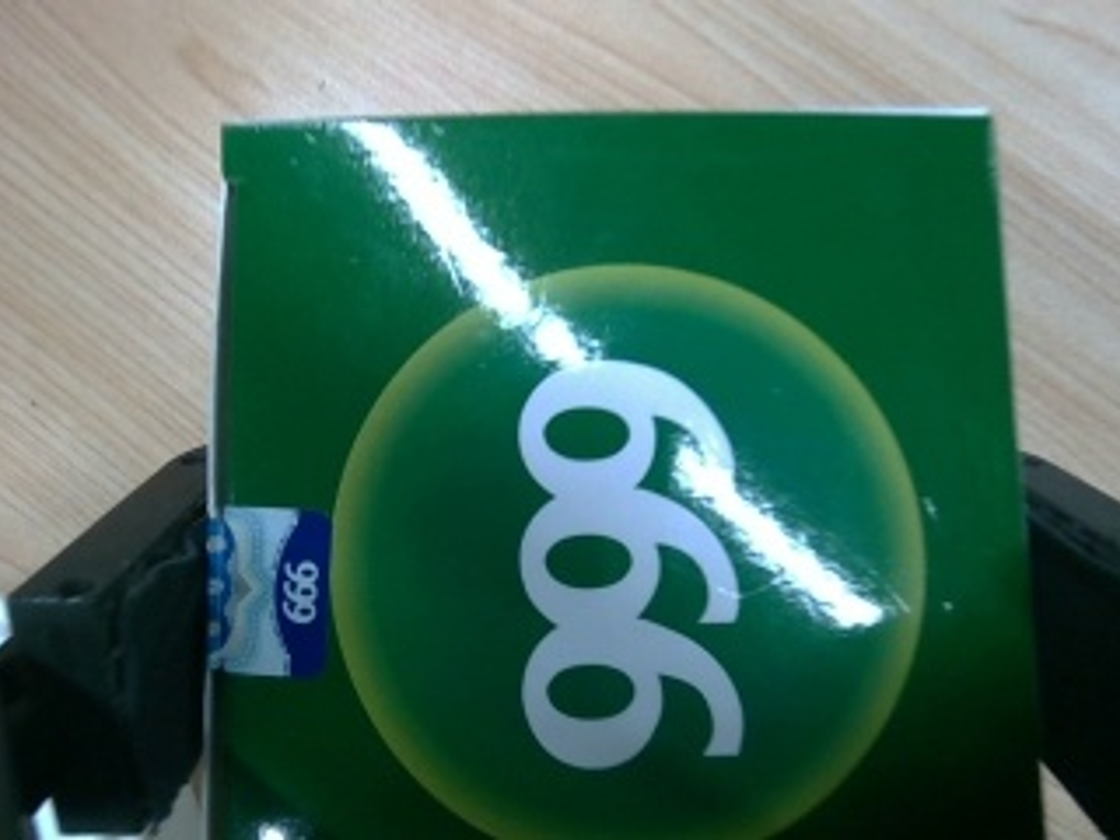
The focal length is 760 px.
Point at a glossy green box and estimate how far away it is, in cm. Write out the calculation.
Location: (617, 365)
Edges: (218, 474), (1016, 474)
Size in the image = 1016 − 218 = 798 px
Physical size ≈ 7.7 cm
Distance from the camera = focal length × physical size ÷ size in the image = 760 × 7.7 ÷ 798 = 7.3 cm
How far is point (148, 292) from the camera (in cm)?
15.0
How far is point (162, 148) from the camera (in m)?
0.15
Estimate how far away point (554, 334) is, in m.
0.07
